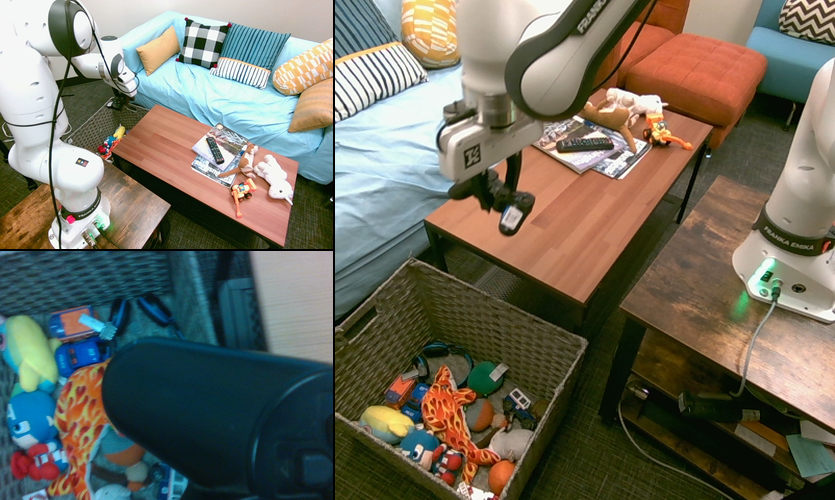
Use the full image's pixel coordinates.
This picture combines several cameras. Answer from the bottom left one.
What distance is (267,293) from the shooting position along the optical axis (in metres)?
0.341

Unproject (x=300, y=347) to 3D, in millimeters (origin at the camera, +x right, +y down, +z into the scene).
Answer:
(104, -22, 337)

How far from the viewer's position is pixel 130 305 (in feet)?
2.507

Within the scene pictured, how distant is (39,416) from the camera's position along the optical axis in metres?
0.702

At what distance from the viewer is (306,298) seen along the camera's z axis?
0.339 m

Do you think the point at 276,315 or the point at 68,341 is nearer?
the point at 276,315

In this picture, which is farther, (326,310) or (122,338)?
(122,338)

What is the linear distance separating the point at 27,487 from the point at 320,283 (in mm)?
594

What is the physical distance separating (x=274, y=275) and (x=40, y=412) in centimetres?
48.6

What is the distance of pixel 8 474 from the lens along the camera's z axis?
0.689 metres

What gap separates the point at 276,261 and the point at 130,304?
1.477 feet

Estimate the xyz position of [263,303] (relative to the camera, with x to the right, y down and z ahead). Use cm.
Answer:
(7.6, -5.7, 34.2)

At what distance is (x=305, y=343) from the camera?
337 millimetres

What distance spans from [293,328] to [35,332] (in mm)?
517

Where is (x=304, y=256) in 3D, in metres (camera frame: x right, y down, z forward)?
(0.108, -0.093, 0.341)

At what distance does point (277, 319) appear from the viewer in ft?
1.114

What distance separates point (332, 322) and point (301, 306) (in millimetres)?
26

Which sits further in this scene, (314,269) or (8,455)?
(8,455)

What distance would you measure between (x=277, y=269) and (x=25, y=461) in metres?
0.535

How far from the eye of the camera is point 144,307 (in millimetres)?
746

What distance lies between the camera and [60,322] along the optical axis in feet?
2.466
